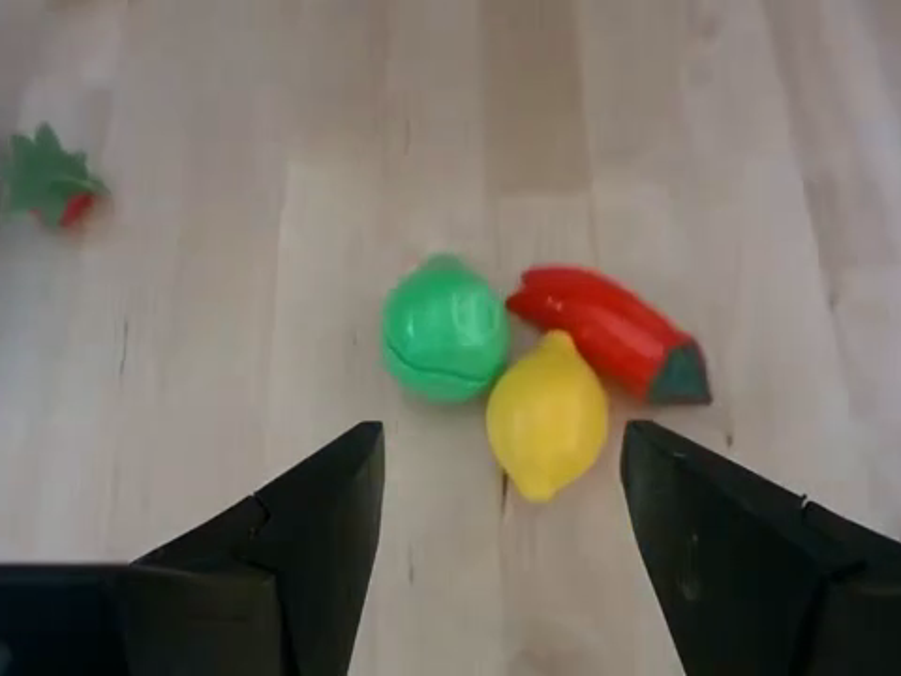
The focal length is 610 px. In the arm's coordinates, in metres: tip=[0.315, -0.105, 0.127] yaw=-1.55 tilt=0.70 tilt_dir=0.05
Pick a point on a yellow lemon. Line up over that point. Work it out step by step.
Yellow lemon: pixel (545, 414)
Going straight down, the gripper lands at: (470, 510)
Error right in the picture ≈ 0.024 m
Error up in the picture ≈ 0.028 m
Picture right, in the arm's axes = (cos(yaw), sin(yaw)) = (cos(-1.55), sin(-1.55)) = (0.021, -1.000)
Picture up, in the arm's axes = (-sin(yaw), cos(yaw)) = (1.000, 0.021)
Move = error right * picture right + error up * picture up = 0.024 * (0.021, -1.000) + 0.028 * (1.000, 0.021) = (0.029, -0.023) m
Target = tip + move = (0.315, -0.105) + (0.029, -0.023) = (0.344, -0.128) m
Length of the move = sqrt(0.029^2 + (-0.023)^2) = 0.037 m
Lined up before the move (within 0.02 m)? 0.037 >= 0.02, so no
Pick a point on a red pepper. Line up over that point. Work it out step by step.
Red pepper: pixel (607, 333)
Going straight down, the gripper lands at: (470, 510)
Error right in the picture ≈ 0.051 m
Error up in the picture ≈ 0.063 m
Picture right, in the arm's axes = (cos(yaw), sin(yaw)) = (cos(-1.55), sin(-1.55)) = (0.021, -1.000)
Picture up, in the arm's axes = (-sin(yaw), cos(yaw)) = (1.000, 0.021)
Move = error right * picture right + error up * picture up = 0.051 * (0.021, -1.000) + 0.063 * (1.000, 0.021) = (0.064, -0.050) m
Target = tip + move = (0.315, -0.105) + (0.064, -0.050) = (0.379, -0.155) m
Length of the move = sqrt(0.064^2 + (-0.050)^2) = 0.081 m
Lined up before the move (within 0.02 m)? 0.081 >= 0.02, so no
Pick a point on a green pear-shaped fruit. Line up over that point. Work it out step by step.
Green pear-shaped fruit: pixel (445, 333)
Going straight down, the gripper lands at: (470, 510)
Error right in the picture ≈ -0.009 m
Error up in the picture ≈ 0.055 m
Picture right, in the arm's axes = (cos(yaw), sin(yaw)) = (cos(-1.55), sin(-1.55)) = (0.021, -1.000)
Picture up, in the arm's axes = (-sin(yaw), cos(yaw)) = (1.000, 0.021)
Move = error right * picture right + error up * picture up = -0.009 * (0.021, -1.000) + 0.055 * (1.000, 0.021) = (0.055, 0.010) m
Target = tip + move = (0.315, -0.105) + (0.055, 0.010) = (0.370, -0.095) m
Length of the move = sqrt(0.055^2 + 0.010^2) = 0.056 m
Lined up before the move (within 0.02 m)? 0.056 >= 0.02, so no
